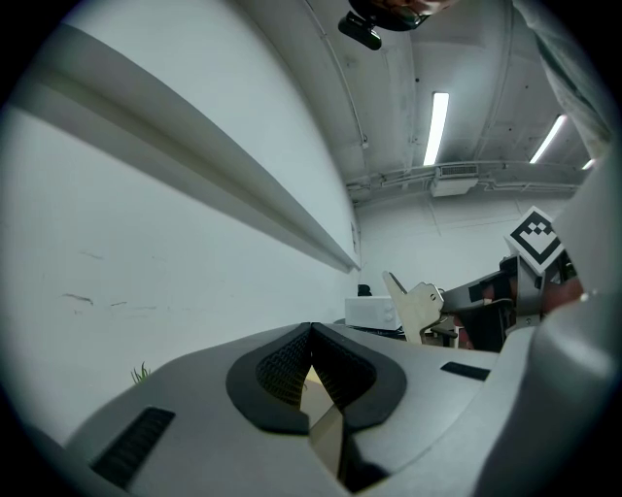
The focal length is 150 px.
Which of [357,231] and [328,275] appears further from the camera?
[357,231]

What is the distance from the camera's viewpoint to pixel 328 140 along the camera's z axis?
6.447ft

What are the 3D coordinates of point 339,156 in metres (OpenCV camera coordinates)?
(0.496, -1.603, 2.255)

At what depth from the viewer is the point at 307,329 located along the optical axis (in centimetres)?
9.7

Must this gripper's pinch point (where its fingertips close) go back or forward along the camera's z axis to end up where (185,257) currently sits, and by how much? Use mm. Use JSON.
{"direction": "forward", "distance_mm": 250}

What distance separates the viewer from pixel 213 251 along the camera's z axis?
454 millimetres

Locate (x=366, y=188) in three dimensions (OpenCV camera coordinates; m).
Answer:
(1.266, -1.379, 3.059)

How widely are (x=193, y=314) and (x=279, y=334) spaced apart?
0.448 meters

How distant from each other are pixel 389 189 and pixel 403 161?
2.889 ft

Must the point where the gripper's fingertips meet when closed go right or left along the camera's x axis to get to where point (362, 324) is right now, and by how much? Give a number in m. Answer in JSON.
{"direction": "right", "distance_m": 0.424}

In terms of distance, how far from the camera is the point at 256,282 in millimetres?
622

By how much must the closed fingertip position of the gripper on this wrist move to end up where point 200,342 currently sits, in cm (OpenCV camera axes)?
(-35.1, 23.6, 23.8)

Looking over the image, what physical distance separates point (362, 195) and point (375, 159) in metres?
0.973

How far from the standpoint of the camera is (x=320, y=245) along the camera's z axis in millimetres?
1433

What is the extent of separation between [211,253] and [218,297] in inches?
6.01

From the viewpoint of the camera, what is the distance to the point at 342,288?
2.041 metres

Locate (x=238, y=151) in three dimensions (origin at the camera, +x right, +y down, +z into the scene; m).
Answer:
(-0.245, -0.333, 0.414)

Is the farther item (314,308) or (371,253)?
(371,253)

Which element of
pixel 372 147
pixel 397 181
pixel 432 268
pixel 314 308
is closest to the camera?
pixel 314 308

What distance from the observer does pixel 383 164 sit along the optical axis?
8.371 feet

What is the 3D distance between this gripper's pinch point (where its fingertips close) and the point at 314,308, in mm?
1092

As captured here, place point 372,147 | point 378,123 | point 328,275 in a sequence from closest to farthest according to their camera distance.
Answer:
point 328,275 < point 378,123 < point 372,147

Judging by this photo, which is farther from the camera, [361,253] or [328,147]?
[361,253]

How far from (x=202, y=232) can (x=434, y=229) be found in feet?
12.654

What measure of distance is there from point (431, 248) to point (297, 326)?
3.602 metres

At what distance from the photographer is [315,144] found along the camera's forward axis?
1281 mm

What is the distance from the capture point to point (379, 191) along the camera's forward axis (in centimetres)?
329.7
